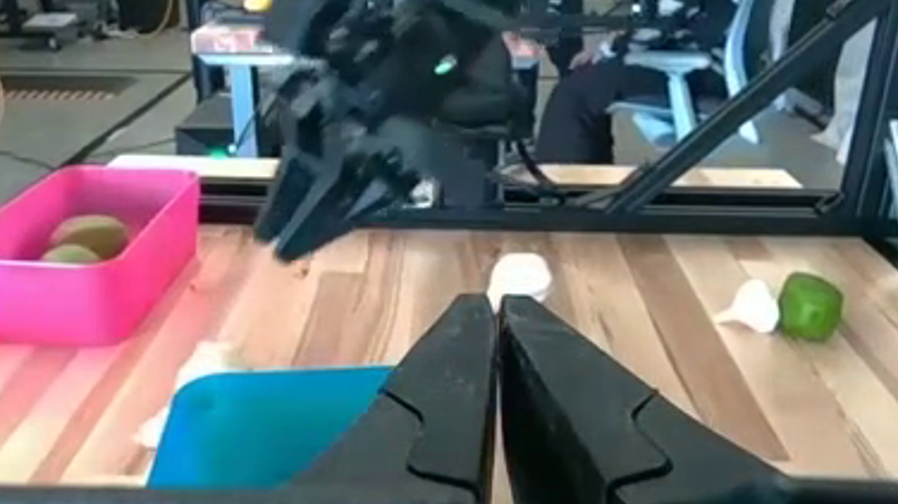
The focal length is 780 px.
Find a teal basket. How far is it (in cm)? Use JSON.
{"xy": [259, 421], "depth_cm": 39.3}
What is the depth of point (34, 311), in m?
0.51
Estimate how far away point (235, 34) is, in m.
1.77
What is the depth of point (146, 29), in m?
5.63
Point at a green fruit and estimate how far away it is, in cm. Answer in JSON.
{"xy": [810, 297], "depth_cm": 53.1}
